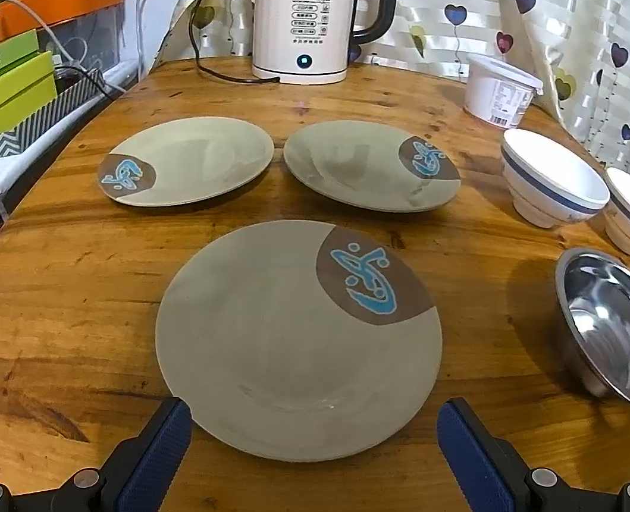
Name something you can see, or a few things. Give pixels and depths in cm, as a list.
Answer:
- counter (75, 286): 20.2 cm

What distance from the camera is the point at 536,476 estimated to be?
62 millimetres

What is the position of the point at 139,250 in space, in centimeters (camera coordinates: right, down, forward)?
(-11.9, -0.6, 22.9)

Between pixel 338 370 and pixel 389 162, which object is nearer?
pixel 338 370

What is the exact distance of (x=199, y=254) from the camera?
210 mm

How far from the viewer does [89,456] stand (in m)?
0.131

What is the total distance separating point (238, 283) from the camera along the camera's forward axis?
20.7 cm

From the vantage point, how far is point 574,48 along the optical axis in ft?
1.752

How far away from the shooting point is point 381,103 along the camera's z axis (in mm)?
455

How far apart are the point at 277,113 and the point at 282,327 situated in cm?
28.9

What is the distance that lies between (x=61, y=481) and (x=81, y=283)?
12.9cm

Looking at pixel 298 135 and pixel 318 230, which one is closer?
pixel 318 230

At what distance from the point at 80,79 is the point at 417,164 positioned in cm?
53.4

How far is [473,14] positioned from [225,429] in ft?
2.592

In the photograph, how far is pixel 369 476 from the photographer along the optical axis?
14.1cm

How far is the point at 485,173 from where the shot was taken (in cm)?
34.8

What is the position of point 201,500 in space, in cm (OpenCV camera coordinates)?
(-4.9, 10.4, 12.7)

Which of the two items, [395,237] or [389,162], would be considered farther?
[389,162]
